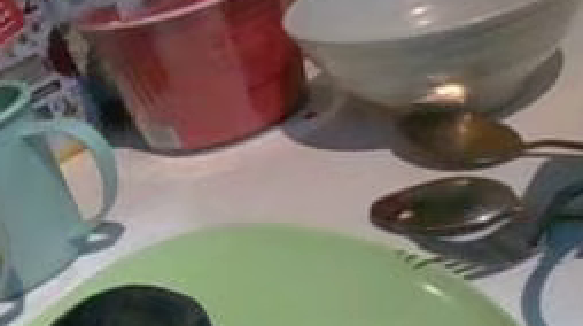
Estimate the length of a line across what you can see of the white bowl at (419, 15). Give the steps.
Real span: about 14.7 cm
Edges: (288, 12), (570, 20)
Apparent span = sqrt((570 - 288)^2 + (20 - 12)^2) = 282 px
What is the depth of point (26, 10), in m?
0.518
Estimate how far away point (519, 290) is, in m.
0.334
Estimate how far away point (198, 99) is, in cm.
49.6
